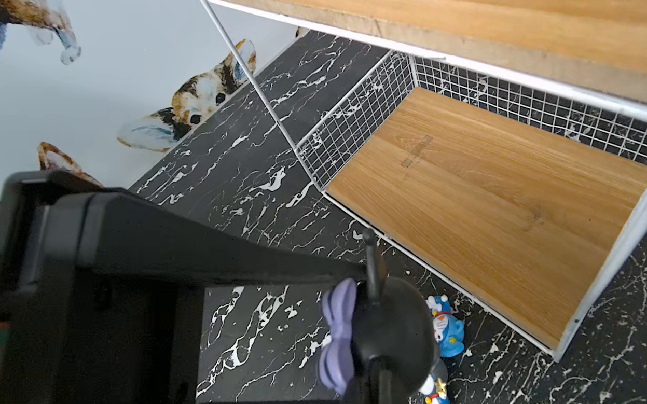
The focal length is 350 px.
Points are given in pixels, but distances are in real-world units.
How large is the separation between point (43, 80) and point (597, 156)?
740 millimetres

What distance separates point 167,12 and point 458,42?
2.078ft

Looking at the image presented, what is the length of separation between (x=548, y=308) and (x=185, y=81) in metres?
0.673

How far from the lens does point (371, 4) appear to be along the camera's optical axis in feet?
0.512

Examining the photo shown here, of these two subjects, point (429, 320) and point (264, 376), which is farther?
point (264, 376)

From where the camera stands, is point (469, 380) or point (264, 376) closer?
point (469, 380)

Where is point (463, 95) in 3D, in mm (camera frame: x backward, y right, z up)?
(-425, 182, 128)

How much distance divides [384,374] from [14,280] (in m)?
0.095

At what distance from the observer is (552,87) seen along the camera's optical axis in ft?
0.333

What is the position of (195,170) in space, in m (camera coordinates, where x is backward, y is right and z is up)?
(-0.592, -0.197, 0.046)

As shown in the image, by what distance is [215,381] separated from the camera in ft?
1.250

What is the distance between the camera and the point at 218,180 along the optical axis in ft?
1.825

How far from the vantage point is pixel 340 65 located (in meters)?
0.588

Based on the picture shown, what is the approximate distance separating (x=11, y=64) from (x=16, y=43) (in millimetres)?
28

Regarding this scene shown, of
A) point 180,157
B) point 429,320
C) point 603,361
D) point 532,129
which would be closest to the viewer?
point 429,320

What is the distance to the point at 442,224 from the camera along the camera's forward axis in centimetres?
34.5

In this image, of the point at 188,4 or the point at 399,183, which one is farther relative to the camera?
the point at 188,4

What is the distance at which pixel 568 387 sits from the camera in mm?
243

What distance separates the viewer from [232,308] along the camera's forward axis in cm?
42.0

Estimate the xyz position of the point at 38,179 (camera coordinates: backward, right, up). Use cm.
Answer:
(-10.5, -7.4, 0.6)

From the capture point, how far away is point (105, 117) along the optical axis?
648 millimetres

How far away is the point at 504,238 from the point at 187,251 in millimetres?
295

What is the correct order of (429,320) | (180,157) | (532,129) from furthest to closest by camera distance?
(180,157) > (532,129) > (429,320)
